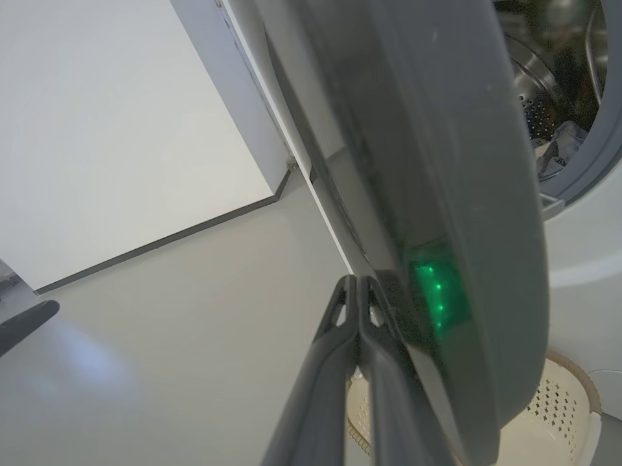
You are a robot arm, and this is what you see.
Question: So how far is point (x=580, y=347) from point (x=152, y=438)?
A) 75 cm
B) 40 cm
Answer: A

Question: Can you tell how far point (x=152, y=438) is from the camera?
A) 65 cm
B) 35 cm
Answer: A

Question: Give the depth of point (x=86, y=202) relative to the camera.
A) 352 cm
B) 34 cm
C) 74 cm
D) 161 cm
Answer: D

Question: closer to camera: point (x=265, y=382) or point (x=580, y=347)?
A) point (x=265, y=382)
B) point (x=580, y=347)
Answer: B

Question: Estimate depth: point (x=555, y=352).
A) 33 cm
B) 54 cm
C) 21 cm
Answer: A

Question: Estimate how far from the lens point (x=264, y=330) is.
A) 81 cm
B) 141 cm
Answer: A

